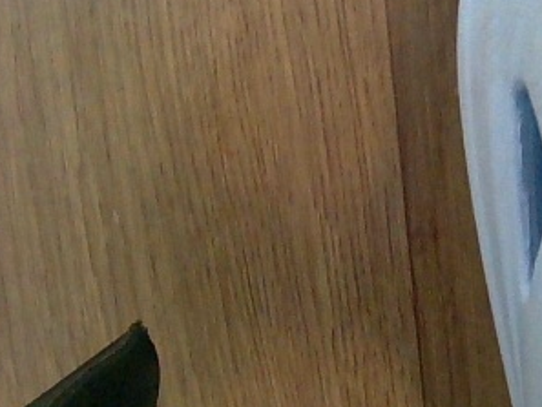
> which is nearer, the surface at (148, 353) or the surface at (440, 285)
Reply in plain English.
Of the surface at (148, 353) and the surface at (440, 285), the camera is closer to the surface at (148, 353).
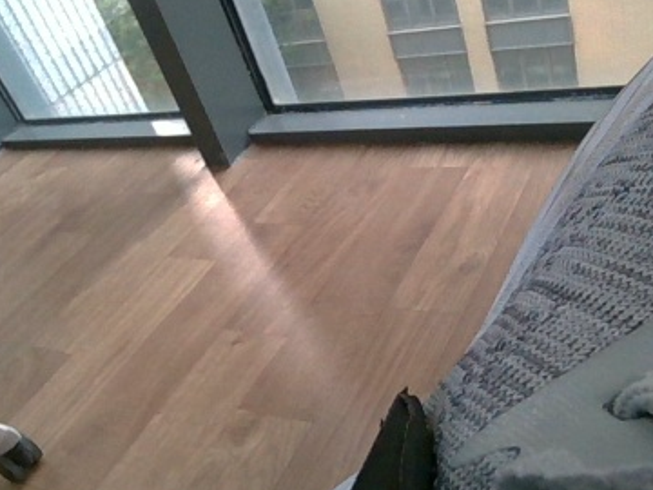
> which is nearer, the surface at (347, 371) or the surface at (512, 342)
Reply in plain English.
Of the surface at (347, 371) and the surface at (512, 342), the camera is closer to the surface at (512, 342).
